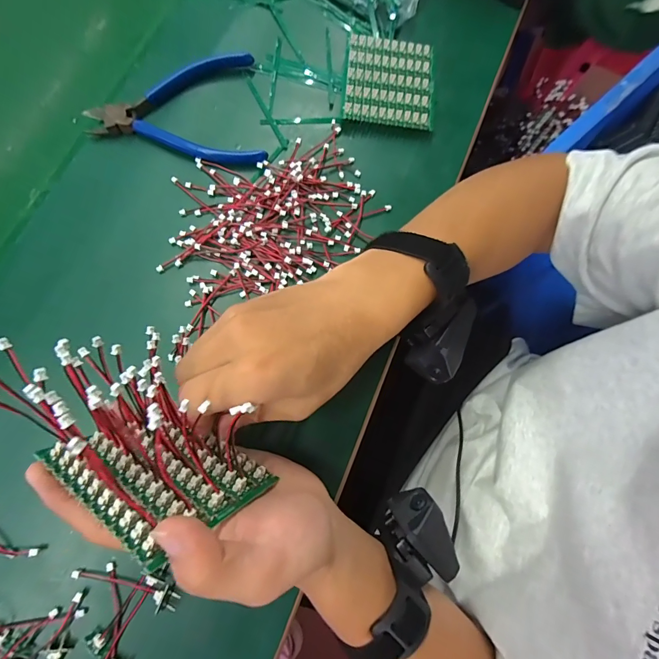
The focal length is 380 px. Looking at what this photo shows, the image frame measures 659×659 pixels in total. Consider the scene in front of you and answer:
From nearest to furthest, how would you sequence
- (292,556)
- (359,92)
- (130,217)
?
1. (292,556)
2. (130,217)
3. (359,92)

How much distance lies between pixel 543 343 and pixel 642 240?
0.37 meters

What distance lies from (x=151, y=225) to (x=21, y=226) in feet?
0.35

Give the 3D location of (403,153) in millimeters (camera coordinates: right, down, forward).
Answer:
(66, -156, 337)

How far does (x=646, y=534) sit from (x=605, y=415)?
3.54 inches

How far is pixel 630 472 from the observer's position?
245 millimetres

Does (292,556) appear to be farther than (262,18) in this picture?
No

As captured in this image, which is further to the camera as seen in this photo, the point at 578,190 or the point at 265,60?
the point at 265,60

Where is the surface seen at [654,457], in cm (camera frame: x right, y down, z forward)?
(19.7, 7.7, 22.9)

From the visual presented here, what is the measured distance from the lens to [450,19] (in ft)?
1.23

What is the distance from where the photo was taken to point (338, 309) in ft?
0.68

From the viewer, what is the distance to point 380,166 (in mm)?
331

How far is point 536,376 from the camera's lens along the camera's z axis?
0.33 metres

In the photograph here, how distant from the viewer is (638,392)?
25.9 centimetres

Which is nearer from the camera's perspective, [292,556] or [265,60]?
[292,556]

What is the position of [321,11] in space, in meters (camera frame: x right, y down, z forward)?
(-0.008, -0.311, 0.369)

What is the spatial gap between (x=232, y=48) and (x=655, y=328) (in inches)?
16.26

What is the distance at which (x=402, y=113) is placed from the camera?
0.33 m

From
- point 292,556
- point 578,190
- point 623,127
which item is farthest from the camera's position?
point 623,127

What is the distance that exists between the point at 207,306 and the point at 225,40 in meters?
0.26

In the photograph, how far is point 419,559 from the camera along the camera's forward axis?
241 mm

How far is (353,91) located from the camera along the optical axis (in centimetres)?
33.2

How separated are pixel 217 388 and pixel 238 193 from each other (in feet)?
0.62
